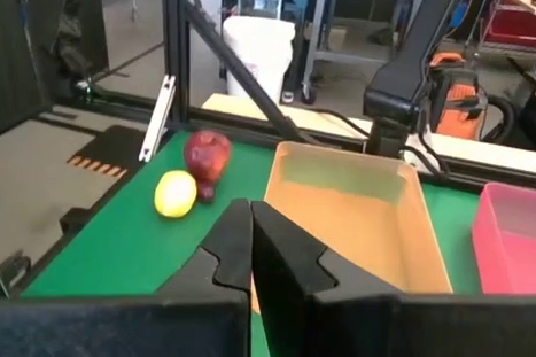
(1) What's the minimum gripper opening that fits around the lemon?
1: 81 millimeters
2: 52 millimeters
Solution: 2
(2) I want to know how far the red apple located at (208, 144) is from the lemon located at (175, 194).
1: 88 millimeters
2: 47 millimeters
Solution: 1
